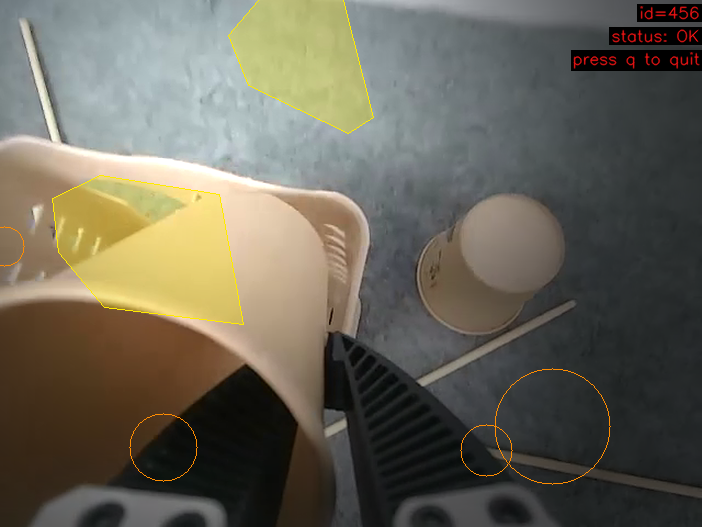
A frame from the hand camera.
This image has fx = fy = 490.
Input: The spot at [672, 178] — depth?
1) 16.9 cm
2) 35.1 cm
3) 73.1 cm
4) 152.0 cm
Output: 2
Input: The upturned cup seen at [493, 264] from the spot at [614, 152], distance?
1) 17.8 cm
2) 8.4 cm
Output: 1
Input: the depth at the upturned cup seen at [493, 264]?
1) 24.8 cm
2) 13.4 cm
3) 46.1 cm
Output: 1
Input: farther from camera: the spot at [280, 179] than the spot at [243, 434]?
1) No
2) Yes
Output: 2
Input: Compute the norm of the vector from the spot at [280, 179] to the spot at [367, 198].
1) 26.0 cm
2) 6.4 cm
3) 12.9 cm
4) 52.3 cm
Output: 2
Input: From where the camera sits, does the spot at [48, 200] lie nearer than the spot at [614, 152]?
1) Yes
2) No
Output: 1
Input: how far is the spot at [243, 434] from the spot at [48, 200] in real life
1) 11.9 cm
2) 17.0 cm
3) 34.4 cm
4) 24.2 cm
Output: 2
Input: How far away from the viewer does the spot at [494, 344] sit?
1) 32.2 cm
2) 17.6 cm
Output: 1
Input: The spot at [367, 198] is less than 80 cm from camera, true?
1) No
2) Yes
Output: 2
